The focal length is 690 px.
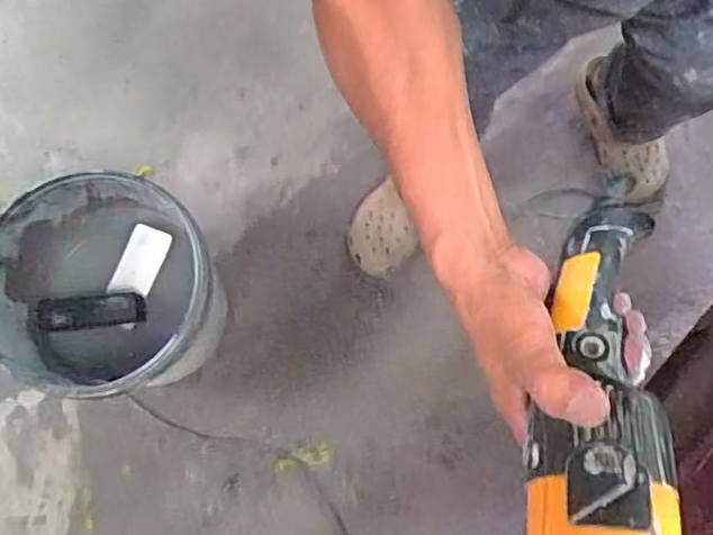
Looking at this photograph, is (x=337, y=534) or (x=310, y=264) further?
(x=310, y=264)

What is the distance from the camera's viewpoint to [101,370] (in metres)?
1.041

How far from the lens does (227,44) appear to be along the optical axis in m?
1.367

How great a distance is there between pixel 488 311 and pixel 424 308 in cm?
80.7

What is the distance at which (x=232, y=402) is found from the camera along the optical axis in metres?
1.170

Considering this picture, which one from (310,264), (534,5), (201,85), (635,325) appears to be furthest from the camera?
(201,85)

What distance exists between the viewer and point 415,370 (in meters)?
1.176

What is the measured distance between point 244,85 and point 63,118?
0.370 metres

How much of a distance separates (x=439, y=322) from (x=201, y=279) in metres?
0.452

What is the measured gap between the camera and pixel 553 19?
64.4 centimetres

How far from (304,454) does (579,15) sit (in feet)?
2.613

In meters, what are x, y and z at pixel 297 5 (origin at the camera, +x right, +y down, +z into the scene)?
(-0.117, -0.520, 1.364)

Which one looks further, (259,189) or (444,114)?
(259,189)

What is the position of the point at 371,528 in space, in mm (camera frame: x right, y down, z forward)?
(25, 425, 1120)

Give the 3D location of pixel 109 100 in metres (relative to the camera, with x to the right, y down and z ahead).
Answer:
(-0.495, -0.335, 1.382)

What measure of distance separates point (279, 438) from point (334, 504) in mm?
139

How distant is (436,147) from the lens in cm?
42.7

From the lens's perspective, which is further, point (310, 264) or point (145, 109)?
point (145, 109)

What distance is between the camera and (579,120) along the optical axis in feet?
4.197

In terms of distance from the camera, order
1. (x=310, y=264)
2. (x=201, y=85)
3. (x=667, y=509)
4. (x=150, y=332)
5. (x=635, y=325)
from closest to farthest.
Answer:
1. (x=667, y=509)
2. (x=635, y=325)
3. (x=150, y=332)
4. (x=310, y=264)
5. (x=201, y=85)

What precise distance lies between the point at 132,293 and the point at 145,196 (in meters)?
0.210

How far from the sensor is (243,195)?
1.293m

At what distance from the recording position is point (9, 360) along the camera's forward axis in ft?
3.048
